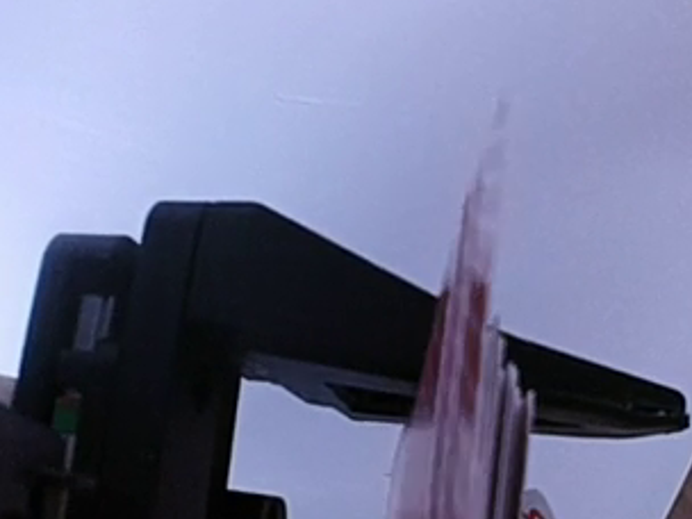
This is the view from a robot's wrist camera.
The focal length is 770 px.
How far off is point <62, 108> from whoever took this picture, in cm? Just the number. 51
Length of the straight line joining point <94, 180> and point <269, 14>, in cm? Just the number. 16
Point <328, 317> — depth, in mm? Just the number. 105
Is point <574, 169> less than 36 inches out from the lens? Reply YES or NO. YES
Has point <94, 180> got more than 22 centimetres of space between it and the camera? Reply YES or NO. YES
